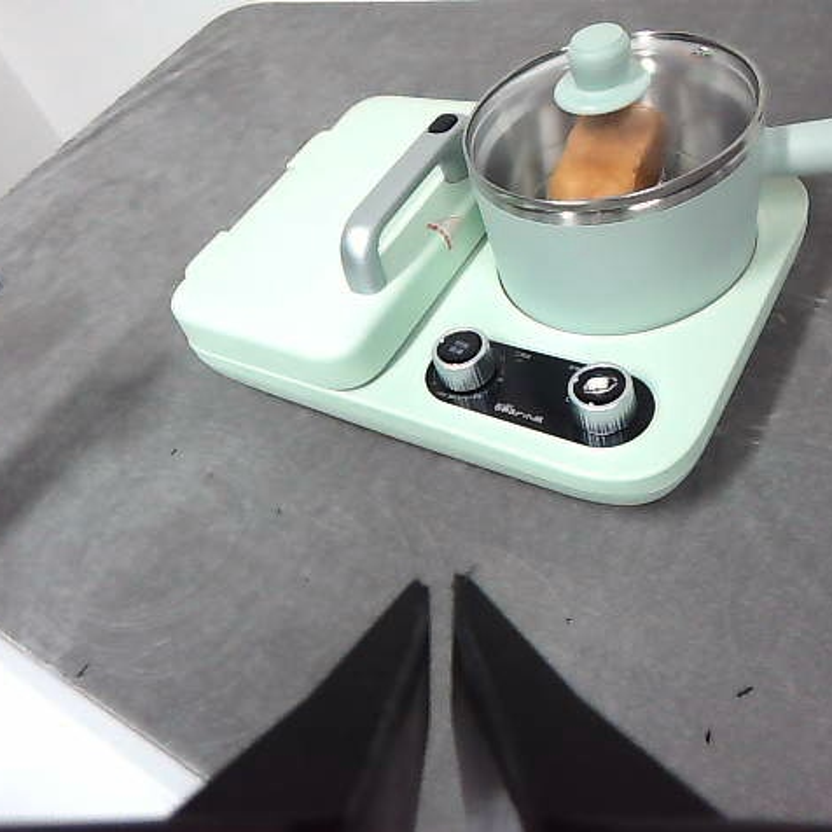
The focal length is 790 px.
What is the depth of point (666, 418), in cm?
39.9
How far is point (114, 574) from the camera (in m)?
0.503
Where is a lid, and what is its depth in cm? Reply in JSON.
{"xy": [708, 91], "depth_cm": 42.4}
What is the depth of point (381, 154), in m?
0.562
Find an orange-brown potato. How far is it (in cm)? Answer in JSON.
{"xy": [616, 149], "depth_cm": 41.1}
